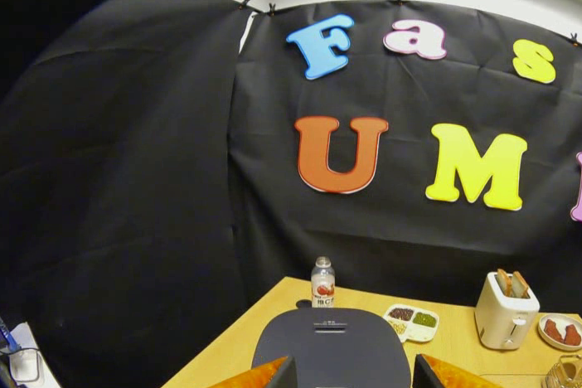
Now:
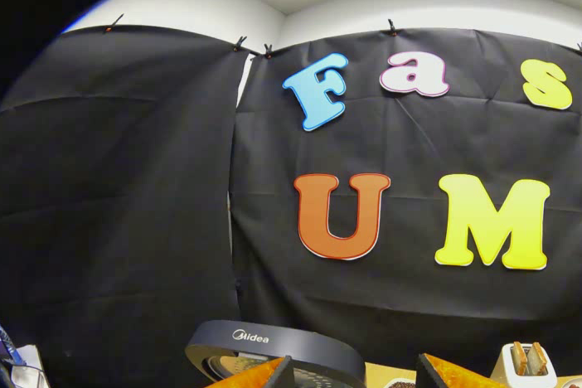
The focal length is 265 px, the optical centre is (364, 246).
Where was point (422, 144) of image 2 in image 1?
[418, 97]
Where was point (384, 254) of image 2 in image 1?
[379, 189]
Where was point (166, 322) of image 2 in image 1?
[164, 265]
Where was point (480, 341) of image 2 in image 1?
[462, 273]
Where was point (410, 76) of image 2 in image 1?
[412, 40]
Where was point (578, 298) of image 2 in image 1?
[549, 240]
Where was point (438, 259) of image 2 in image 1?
[428, 194]
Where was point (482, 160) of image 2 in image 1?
[471, 115]
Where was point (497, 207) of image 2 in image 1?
[481, 154]
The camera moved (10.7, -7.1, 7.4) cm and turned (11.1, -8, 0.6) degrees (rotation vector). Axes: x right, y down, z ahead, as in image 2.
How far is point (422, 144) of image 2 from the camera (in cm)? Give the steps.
Same point in image 1: (418, 97)
Lens distortion: too large to triangulate
Estimated depth ~ 72.2 cm
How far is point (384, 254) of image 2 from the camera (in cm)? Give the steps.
Same point in image 1: (379, 189)
Lens distortion: too large to triangulate
Estimated depth ~ 78.3 cm
